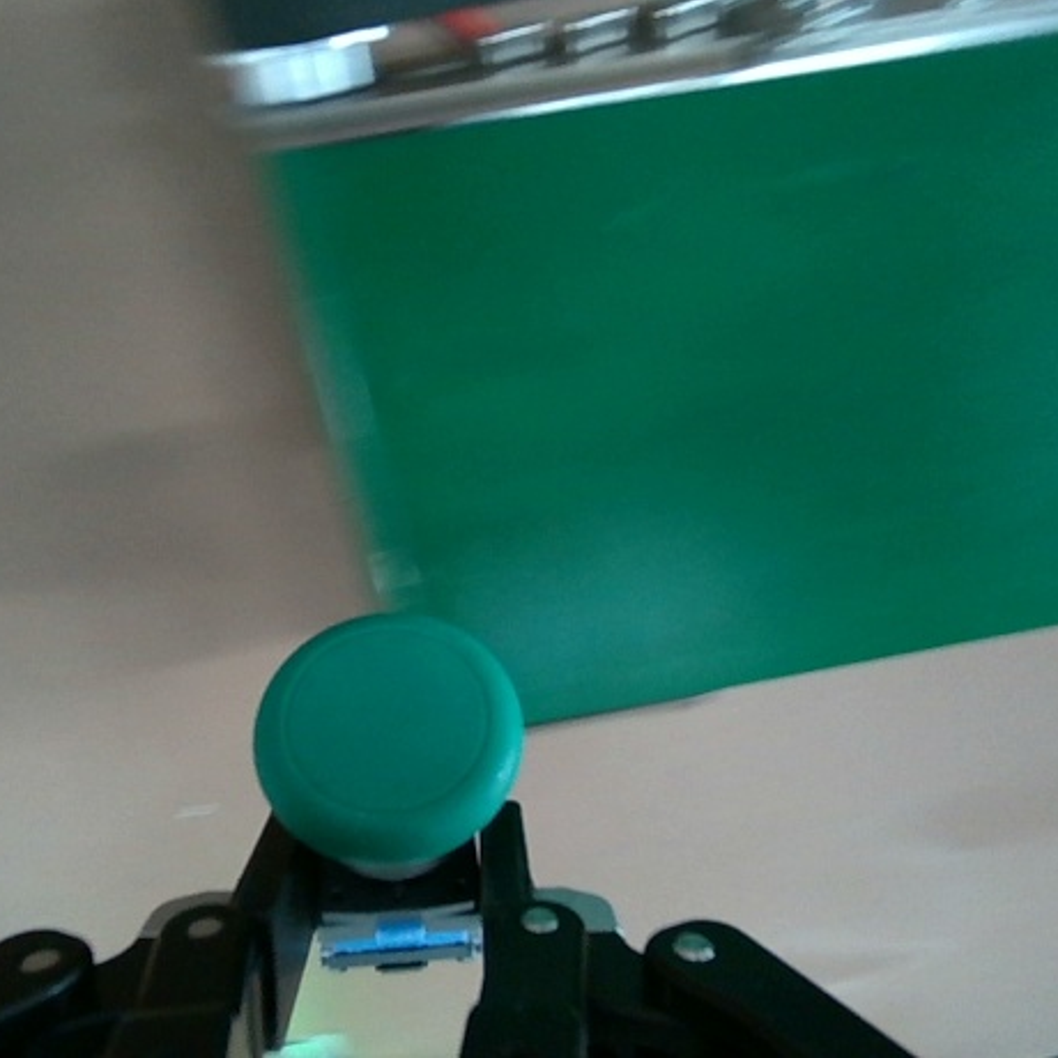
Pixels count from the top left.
- i wonder if the green-capped push-button switch at (389, 748) is wider than 50 mm
- No
- What distance separates the green-capped push-button switch at (389, 748) from the camera, in mm?
- 119 mm or so.
